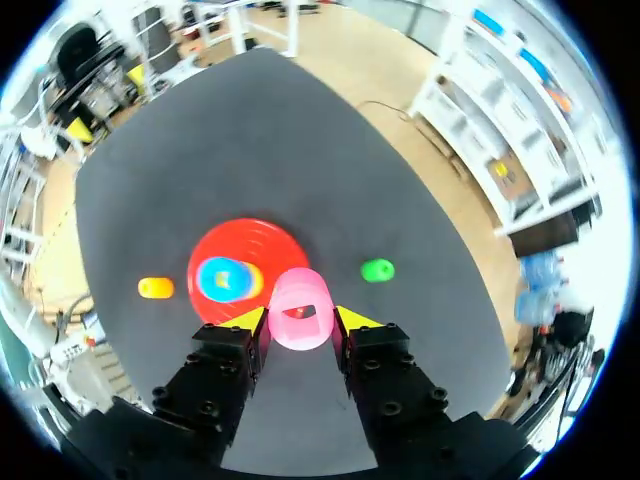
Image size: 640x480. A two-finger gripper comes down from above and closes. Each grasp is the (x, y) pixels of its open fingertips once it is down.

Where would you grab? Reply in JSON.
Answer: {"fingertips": [[157, 271], [160, 304]]}

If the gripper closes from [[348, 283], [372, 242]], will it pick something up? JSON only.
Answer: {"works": false, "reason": "slips"}

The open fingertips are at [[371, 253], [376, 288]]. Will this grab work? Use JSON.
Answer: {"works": true}

